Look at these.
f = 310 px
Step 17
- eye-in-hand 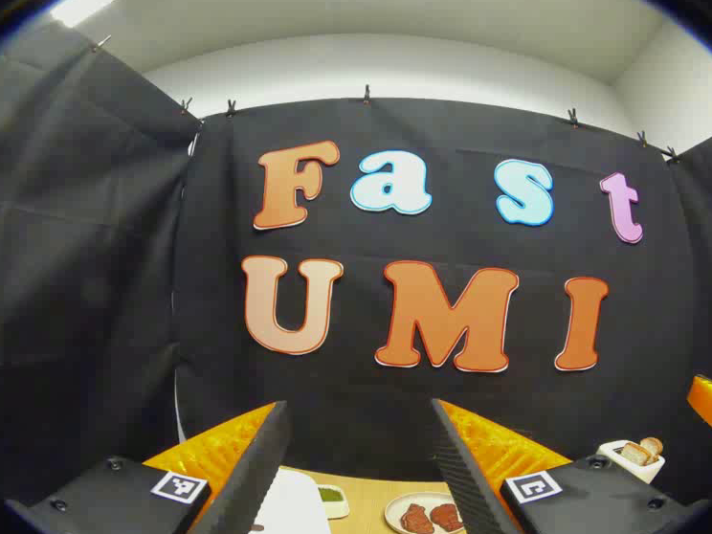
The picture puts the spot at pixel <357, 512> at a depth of 49.0cm.
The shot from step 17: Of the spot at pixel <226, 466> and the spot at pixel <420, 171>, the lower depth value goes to the spot at pixel <226, 466>.
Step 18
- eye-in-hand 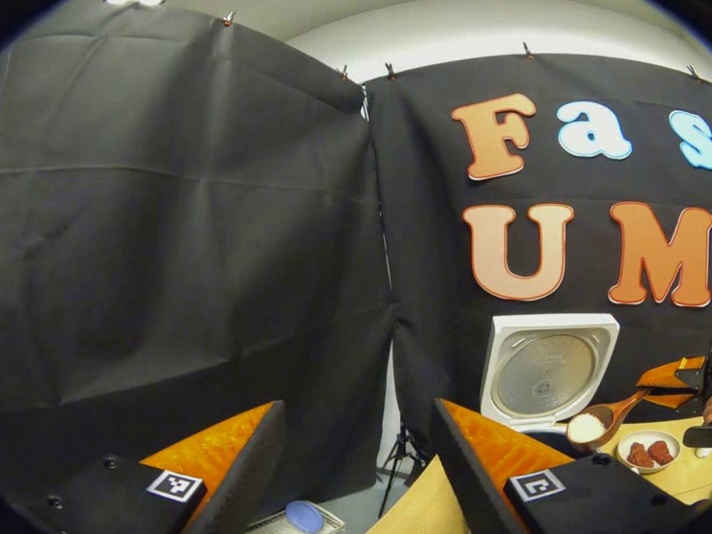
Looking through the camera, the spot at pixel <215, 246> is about 49.3cm away.
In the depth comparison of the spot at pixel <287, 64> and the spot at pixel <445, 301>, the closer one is the spot at pixel <287, 64>.
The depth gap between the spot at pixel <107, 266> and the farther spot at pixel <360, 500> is 71.4cm.
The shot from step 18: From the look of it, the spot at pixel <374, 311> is 96.6cm from the camera.
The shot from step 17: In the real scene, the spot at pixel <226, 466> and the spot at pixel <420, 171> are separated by 89.4cm, point to point.
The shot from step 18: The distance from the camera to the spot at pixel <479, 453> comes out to 8.6cm.
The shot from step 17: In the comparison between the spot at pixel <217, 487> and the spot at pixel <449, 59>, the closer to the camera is the spot at pixel <217, 487>.
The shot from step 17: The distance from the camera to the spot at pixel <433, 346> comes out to 72.6cm.
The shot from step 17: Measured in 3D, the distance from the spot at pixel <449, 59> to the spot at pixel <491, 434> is 141.0cm.
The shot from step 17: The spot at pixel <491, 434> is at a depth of 9.7cm.
